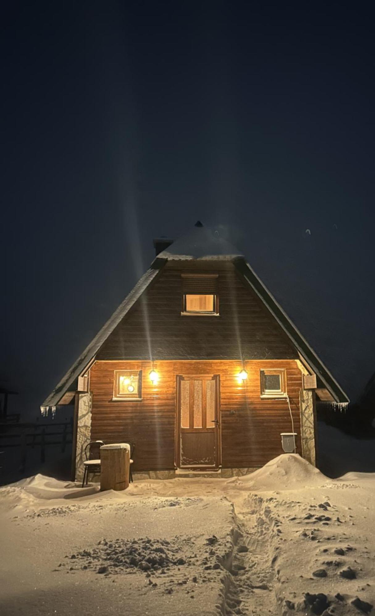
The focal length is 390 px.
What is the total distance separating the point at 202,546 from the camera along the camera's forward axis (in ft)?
16.1

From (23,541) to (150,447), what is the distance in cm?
591

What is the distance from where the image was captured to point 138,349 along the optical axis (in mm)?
10906

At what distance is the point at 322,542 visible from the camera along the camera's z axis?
15.5 feet

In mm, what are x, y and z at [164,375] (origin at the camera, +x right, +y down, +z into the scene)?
(-676, 2006, 11469)

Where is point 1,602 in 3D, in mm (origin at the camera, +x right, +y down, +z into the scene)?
(-1646, 2607, 3424)

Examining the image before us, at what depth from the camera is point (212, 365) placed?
38.0ft

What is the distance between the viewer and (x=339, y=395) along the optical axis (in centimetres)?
1072

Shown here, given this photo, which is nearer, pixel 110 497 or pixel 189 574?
pixel 189 574

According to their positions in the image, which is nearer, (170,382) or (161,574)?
(161,574)

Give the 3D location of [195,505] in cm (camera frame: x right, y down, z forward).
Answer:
(15, 362, 707)

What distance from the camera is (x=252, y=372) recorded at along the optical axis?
11562 mm

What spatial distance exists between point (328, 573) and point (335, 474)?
8.87m

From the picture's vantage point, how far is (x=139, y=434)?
36.3 ft

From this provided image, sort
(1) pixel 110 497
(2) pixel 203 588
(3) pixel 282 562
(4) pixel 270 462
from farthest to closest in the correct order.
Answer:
(4) pixel 270 462 → (1) pixel 110 497 → (3) pixel 282 562 → (2) pixel 203 588

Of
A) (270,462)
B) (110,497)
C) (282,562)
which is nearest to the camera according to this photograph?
(282,562)

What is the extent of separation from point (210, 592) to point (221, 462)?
7671mm

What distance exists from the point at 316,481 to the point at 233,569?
17.6 ft

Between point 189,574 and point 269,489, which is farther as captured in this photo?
point 269,489

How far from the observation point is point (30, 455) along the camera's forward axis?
61.0 feet

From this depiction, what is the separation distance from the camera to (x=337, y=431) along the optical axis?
872 inches

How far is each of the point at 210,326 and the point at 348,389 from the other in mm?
37740

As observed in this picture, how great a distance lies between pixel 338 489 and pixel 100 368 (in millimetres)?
6893
